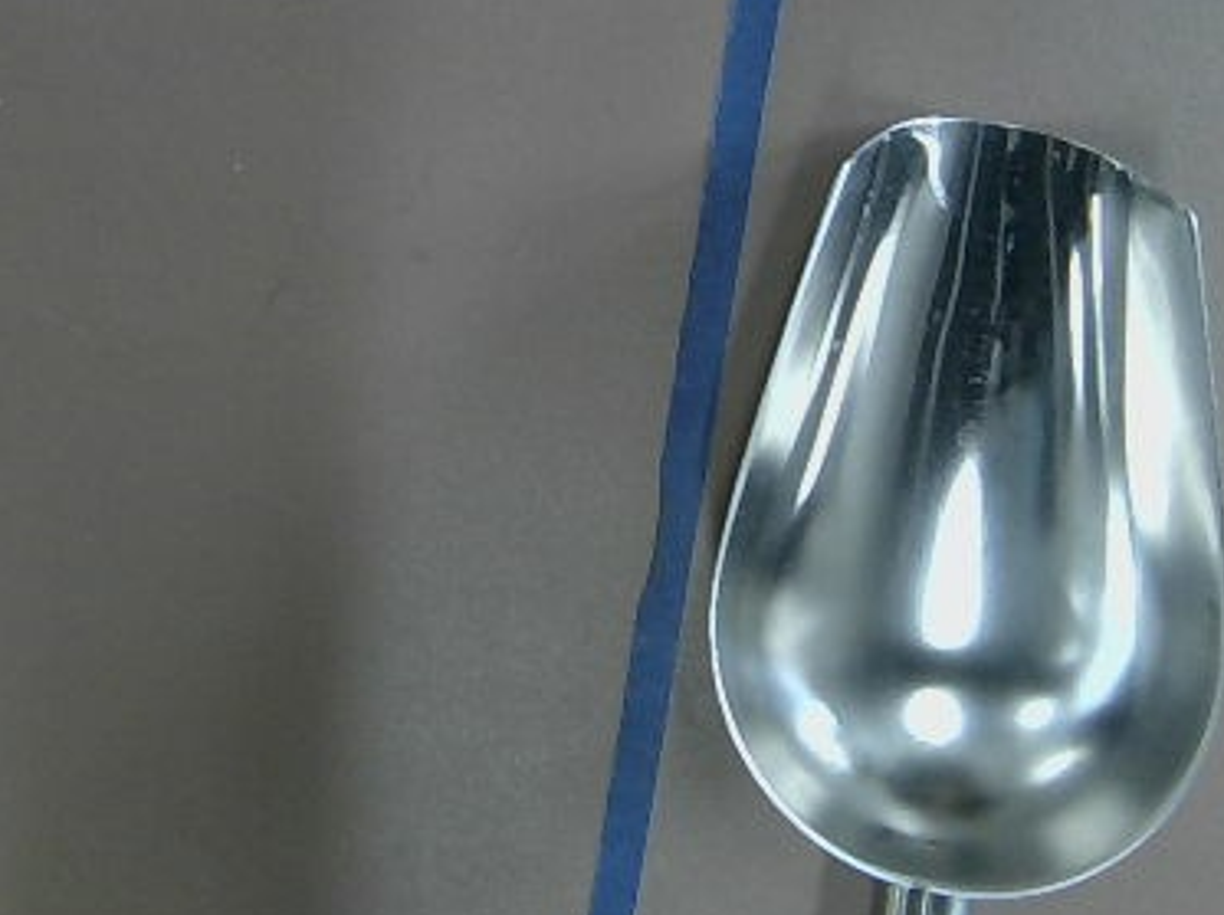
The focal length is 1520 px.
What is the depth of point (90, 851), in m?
0.344
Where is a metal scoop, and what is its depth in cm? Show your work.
Position in the image: (972, 572)
Opposite edges: (969, 122), (969, 896)
Apparent span = 896 − 122 = 774 px
Physical span ≈ 15.0 cm
Depth = focal length × physical span / apparent span = 1520 × 15.0 / 774 = 29.5 cm
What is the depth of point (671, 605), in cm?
33.1
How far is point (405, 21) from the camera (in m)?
0.320
